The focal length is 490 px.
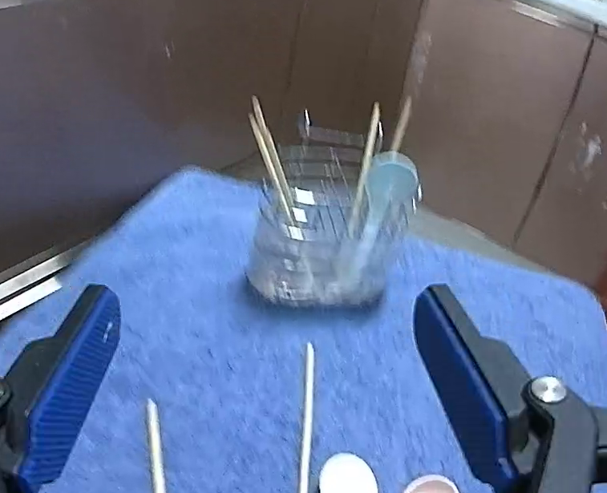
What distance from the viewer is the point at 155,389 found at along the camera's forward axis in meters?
0.38

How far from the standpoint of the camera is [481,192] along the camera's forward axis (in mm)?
1292

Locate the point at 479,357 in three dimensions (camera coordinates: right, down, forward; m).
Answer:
(0.035, 0.023, 0.092)

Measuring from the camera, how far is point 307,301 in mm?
488

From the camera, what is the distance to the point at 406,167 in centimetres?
44.6

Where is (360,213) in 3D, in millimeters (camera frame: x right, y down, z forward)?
(53, -30, 455)

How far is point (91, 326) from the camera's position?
0.10m

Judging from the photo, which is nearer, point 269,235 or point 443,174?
point 269,235

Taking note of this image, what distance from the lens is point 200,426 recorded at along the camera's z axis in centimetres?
36.3

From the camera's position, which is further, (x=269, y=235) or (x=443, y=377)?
(x=269, y=235)

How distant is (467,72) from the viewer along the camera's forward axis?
1.16 m

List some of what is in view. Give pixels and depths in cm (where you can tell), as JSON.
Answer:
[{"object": "clear jar", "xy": [318, 240]}, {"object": "blue towel", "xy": [212, 318], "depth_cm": 45.6}, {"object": "pale blue spoon", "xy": [386, 187], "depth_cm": 45.4}]

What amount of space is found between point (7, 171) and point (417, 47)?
42.91 inches

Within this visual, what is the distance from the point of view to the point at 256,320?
1.528 ft

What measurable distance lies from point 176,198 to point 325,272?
0.23m

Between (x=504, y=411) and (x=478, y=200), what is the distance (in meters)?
1.32

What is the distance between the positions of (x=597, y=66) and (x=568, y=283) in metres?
0.69

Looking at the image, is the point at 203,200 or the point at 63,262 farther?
the point at 203,200
